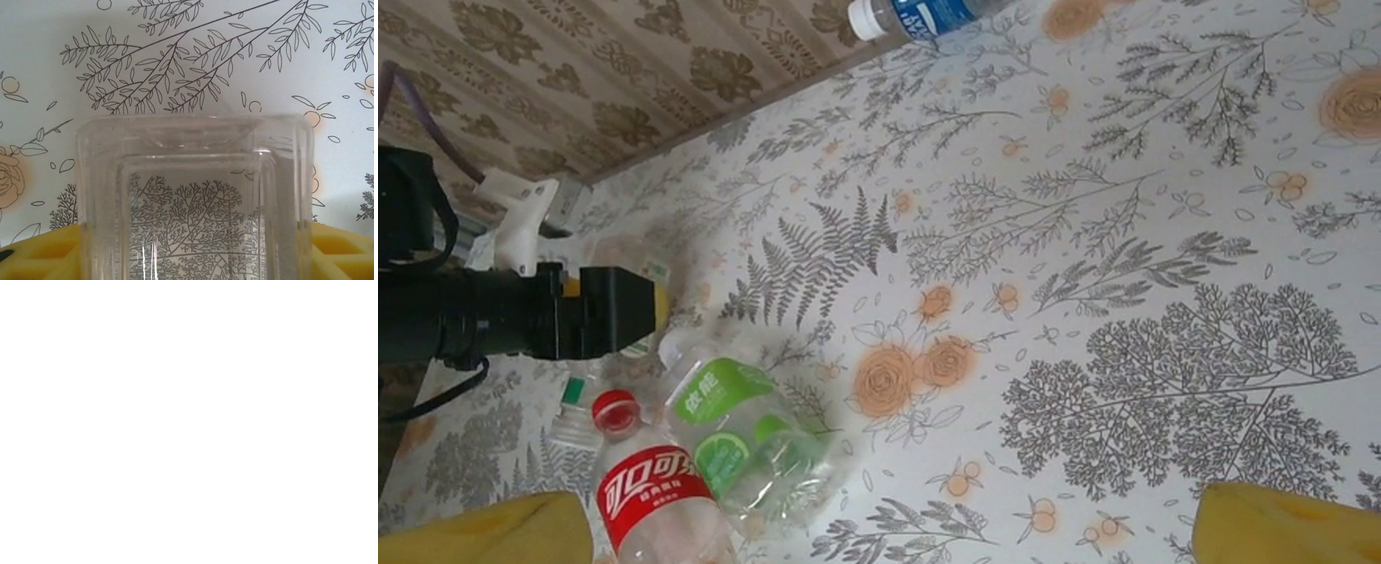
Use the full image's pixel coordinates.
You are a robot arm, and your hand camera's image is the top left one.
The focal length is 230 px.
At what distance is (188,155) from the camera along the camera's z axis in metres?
0.104

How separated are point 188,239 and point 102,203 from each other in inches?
1.69

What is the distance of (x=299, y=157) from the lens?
10.3cm

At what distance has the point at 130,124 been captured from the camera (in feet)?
0.337

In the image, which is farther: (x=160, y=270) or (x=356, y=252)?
(x=160, y=270)

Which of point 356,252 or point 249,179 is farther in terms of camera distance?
point 249,179

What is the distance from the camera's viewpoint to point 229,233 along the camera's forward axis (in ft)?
0.347

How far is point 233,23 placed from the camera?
0.335 feet

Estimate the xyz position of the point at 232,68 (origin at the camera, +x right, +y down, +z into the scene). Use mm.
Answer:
(20, -33, 103)

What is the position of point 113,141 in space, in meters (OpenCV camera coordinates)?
(-0.034, 0.000, 0.103)

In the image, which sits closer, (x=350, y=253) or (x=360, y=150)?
(x=350, y=253)

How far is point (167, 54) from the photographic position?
0.335 ft

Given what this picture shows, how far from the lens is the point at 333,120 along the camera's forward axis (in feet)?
0.342

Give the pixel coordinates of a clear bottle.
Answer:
(193, 198)

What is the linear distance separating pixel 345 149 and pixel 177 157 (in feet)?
0.257

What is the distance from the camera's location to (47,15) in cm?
10.1

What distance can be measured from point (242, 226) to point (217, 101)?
0.194 ft

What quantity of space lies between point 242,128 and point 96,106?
2.64 inches
